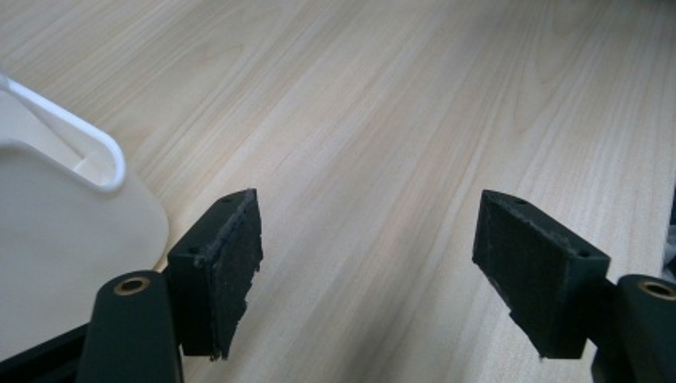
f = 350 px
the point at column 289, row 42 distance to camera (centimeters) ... 21.4
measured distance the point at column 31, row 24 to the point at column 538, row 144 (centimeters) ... 32.7
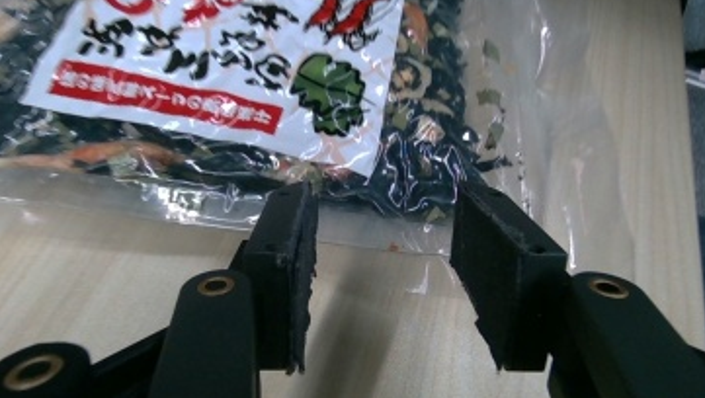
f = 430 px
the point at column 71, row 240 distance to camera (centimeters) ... 13.2
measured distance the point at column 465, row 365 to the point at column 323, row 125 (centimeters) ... 8.9
